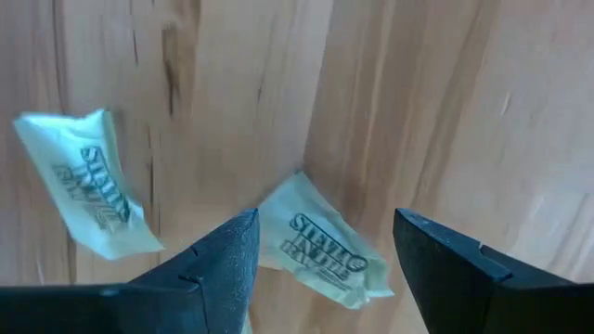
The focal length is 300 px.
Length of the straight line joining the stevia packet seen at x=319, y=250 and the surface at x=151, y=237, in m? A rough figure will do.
0.07 m

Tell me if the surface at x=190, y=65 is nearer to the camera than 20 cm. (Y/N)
Y

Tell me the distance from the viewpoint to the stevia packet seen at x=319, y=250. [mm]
120 mm

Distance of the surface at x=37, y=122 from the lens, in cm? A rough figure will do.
10 cm

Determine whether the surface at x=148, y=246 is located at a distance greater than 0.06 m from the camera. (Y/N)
Y

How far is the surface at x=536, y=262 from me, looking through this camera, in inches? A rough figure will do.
5 in

